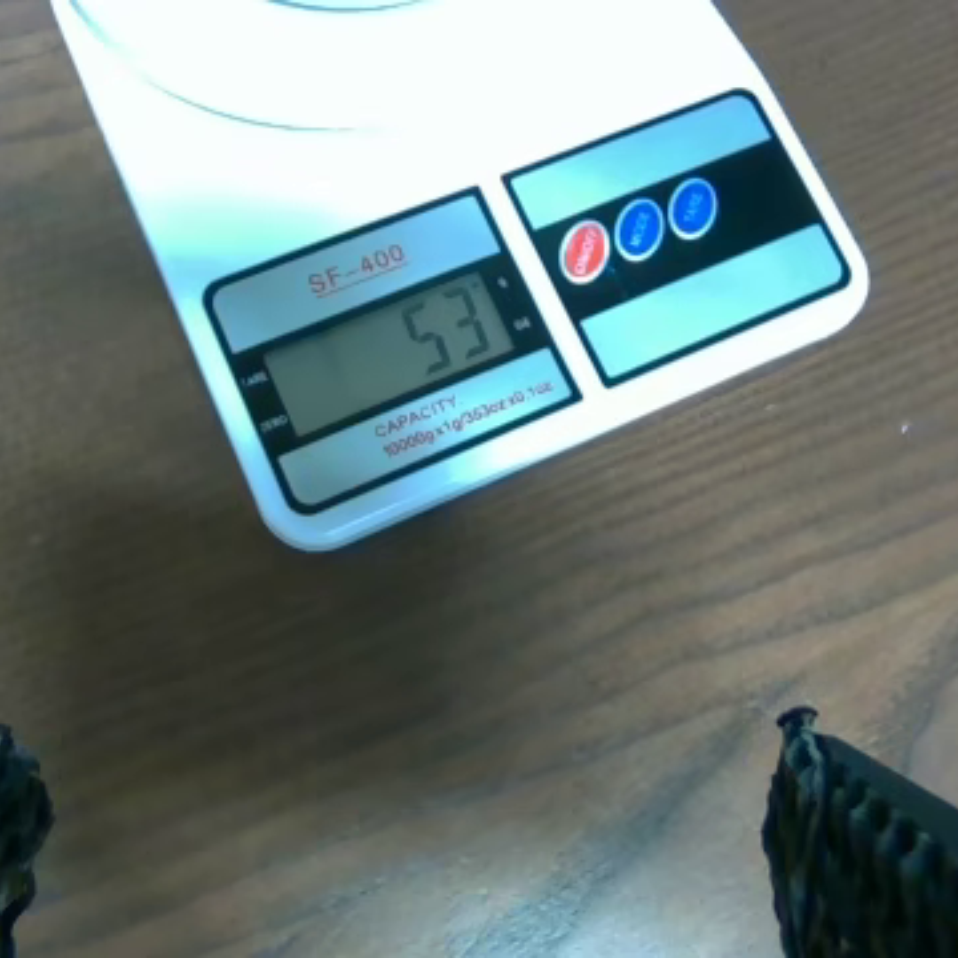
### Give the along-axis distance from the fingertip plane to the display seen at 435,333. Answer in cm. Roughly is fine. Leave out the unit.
11

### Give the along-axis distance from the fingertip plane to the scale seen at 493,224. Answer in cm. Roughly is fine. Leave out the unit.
13

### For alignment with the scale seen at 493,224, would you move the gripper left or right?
right

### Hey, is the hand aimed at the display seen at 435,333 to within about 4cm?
yes

